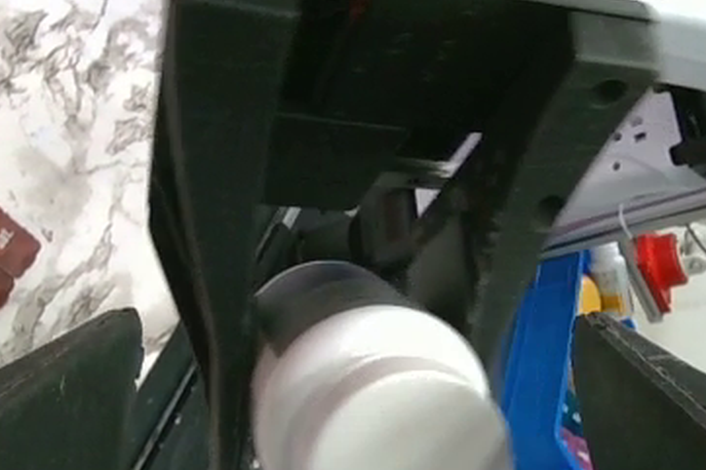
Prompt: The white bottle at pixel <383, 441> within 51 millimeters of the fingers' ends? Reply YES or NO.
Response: YES

